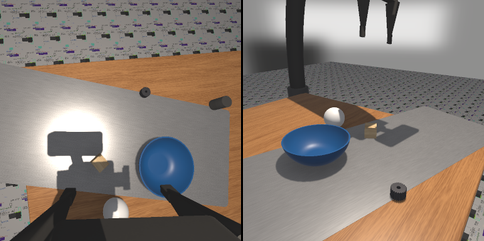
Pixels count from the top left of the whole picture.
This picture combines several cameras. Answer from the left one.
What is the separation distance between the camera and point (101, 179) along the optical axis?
369mm

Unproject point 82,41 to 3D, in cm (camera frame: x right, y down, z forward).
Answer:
(-29.2, -57.6, 110.5)

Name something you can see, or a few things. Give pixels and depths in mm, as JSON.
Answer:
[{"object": "bowl", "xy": [166, 165], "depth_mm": 416}, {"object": "cylinder", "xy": [220, 103], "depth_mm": 449}, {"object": "cube", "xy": [100, 163], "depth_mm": 344}, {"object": "gear", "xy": [144, 92], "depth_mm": 415}, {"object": "ball", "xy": [115, 209], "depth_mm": 319}]

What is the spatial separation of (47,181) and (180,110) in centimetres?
38.8

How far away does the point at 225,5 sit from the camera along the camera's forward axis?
1530mm

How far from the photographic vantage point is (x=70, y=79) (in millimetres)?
380

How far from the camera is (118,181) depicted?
380 millimetres

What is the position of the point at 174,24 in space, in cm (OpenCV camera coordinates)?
(42.7, -79.1, 134.8)

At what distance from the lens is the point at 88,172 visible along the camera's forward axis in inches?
14.28

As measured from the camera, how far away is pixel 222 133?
48.3 centimetres

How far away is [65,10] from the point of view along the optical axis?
1.101 meters

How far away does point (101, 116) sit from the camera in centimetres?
39.0

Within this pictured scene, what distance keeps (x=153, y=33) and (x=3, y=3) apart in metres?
1.112
